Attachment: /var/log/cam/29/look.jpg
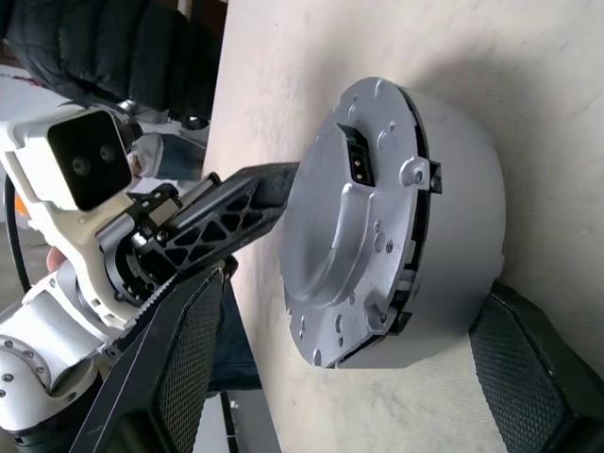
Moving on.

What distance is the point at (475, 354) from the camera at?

8.4 centimeters

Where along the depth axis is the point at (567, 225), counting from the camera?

8.3 centimeters

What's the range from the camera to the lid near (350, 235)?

9.1 centimeters

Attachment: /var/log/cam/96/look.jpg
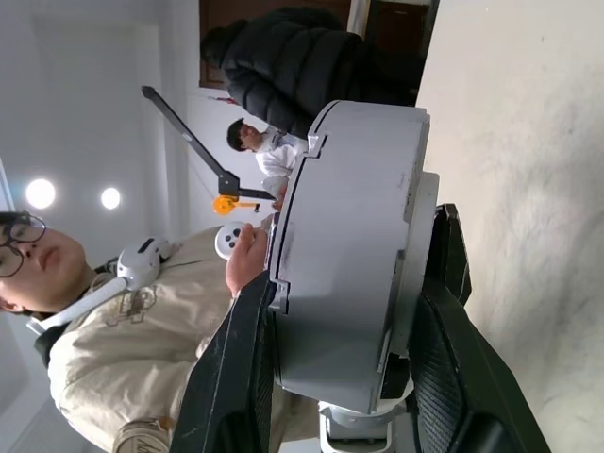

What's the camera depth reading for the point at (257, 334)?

7.1 centimeters

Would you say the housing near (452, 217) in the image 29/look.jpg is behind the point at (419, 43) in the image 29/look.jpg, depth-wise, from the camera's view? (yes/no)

no

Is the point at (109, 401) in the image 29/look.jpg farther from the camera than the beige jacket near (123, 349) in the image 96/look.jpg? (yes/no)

no

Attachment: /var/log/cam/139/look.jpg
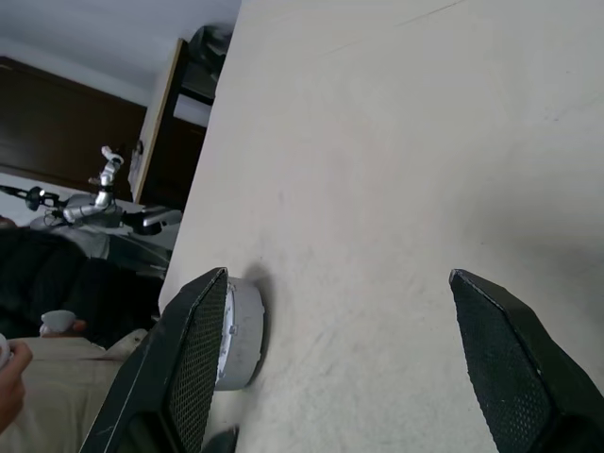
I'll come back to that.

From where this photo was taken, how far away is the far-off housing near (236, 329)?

26.8 centimeters

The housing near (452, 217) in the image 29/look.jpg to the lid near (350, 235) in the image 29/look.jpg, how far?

2.3 centimeters

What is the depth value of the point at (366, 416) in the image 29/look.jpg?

14.8 centimeters

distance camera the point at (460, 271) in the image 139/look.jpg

10.2 centimeters

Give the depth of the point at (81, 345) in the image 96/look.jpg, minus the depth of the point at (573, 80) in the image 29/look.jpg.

59.6 centimeters

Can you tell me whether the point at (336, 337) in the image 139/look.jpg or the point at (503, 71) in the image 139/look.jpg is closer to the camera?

the point at (503, 71) in the image 139/look.jpg

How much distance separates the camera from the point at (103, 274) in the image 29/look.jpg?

17.1 centimeters

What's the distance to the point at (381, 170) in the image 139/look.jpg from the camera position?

21.0 centimeters

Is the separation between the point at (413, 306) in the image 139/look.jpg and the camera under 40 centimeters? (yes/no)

yes

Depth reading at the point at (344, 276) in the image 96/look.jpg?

7.5 centimeters

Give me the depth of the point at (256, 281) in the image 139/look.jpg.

31.2 centimeters

